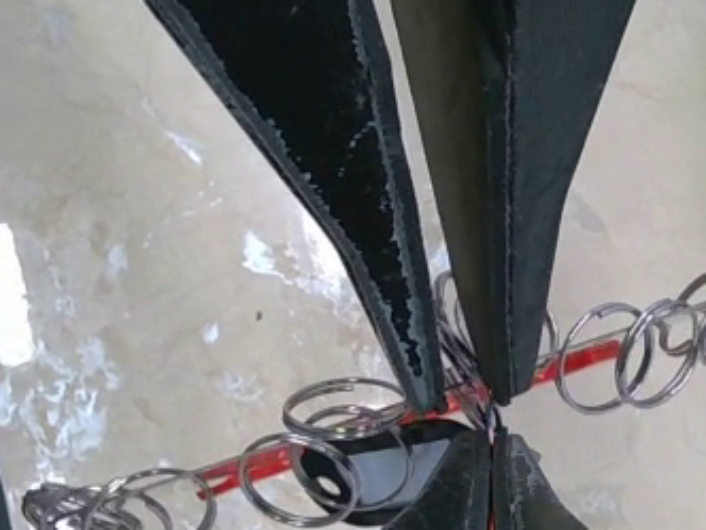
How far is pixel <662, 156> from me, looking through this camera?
The camera is 502 mm from pixel <662, 156>.
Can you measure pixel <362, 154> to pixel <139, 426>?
I'd say 363 mm.
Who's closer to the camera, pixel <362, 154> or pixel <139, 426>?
That's pixel <362, 154>.
